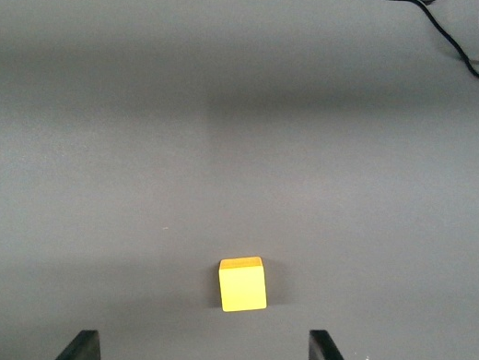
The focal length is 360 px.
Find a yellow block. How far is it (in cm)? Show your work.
Position in the image: (241, 277)
Edge pixels: (220, 286), (265, 282)
Size in the image = sqrt((265 - 220)**2 + (286 - 282)**2) = 45 px
Real size ~ 5.1 cm
Distance from the camera = focal length * real size / size in the image = 360 * 5.1 / 45 = 40.8 cm
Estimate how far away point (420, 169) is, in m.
0.430
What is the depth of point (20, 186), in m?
0.453
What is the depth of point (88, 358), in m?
0.141
